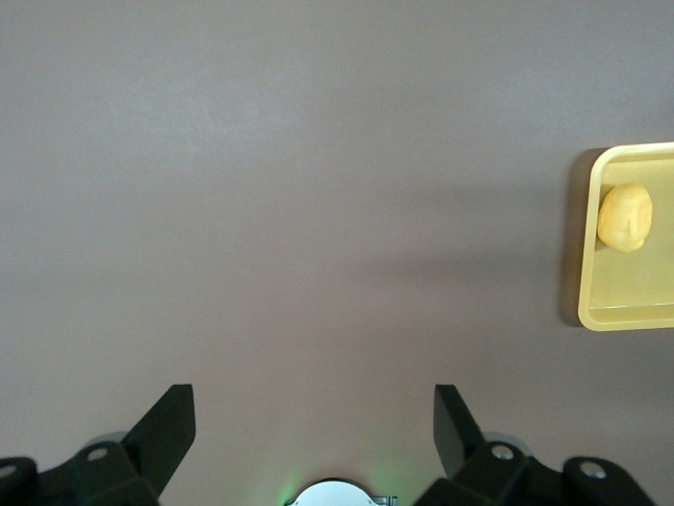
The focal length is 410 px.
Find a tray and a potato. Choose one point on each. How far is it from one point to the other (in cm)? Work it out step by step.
Tray: pixel (590, 277), depth ≈ 56.9 cm
Potato: pixel (626, 217), depth ≈ 51.2 cm
Difference in the image plane ≈ 8.0 cm
Depth difference = 56.9 − 51.2 = 5.7 cm
Distance = √(difference in the image plane² + depth difference²) = √(8.0² + 5.7²) = 9.8 cm
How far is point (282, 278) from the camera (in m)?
0.59
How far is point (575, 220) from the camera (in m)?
0.56
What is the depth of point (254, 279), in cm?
59.4
